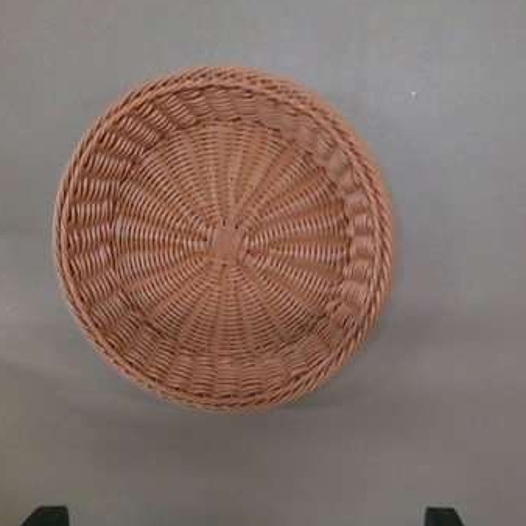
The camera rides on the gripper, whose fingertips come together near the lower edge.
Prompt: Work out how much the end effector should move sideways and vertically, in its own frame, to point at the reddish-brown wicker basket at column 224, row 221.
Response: 5.1 centimeters to the left and 8.0 centimeters up

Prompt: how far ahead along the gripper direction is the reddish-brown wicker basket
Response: Roughly 40.6 centimeters

